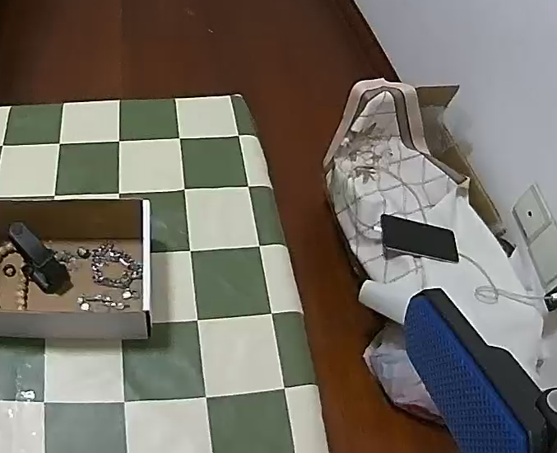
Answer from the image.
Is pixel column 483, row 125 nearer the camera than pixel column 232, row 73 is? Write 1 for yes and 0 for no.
1
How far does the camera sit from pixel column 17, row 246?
about 45.1 cm
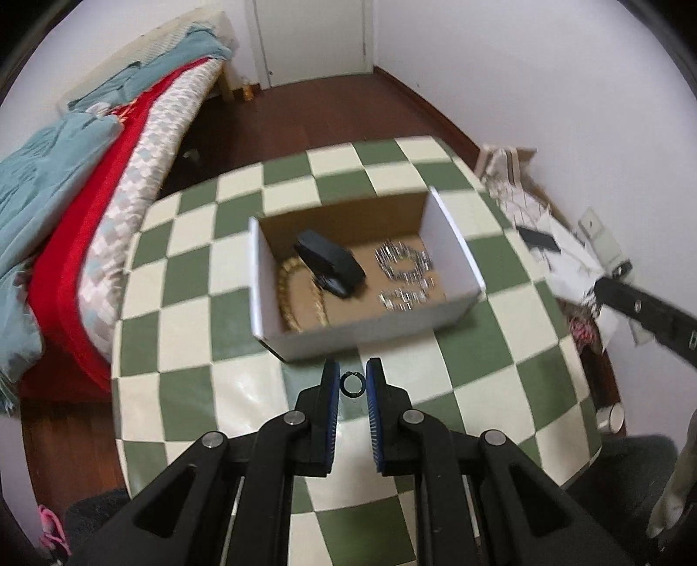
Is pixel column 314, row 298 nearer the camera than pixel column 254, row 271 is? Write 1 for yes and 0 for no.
0
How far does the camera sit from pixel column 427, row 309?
about 19.8 cm
